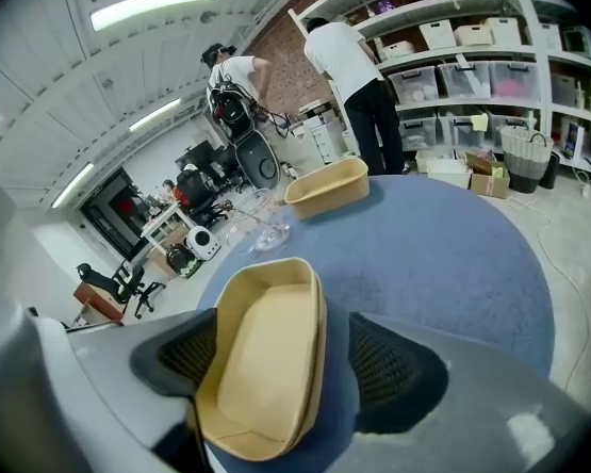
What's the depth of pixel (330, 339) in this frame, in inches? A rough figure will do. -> Its depth is about 5 inches.
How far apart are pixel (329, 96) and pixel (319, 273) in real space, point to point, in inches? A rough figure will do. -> It comes to 107 inches.
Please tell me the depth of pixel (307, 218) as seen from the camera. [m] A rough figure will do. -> That's 0.31 metres.
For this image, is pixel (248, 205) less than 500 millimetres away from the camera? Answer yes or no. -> yes
